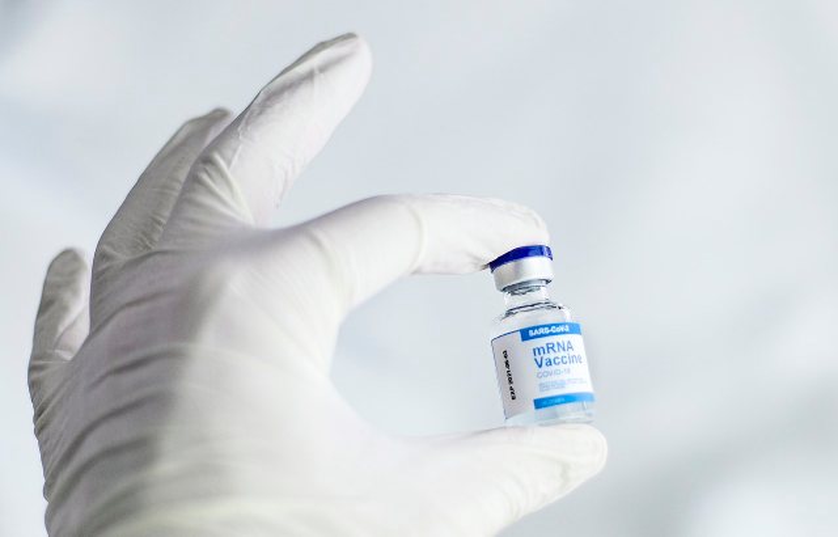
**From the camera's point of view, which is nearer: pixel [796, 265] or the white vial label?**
the white vial label

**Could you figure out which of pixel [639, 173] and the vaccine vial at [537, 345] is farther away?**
pixel [639, 173]

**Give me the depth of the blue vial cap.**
12.4 inches

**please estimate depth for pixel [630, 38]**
15.8 inches

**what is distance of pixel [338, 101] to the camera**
12.7 inches

